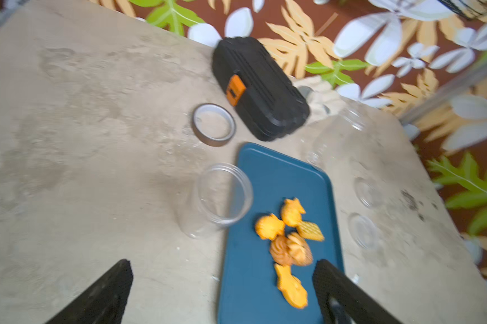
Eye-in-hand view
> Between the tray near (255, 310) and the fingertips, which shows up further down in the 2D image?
the tray near (255, 310)
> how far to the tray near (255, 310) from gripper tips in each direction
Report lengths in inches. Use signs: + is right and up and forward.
(1.8, -8.0, 3.4)
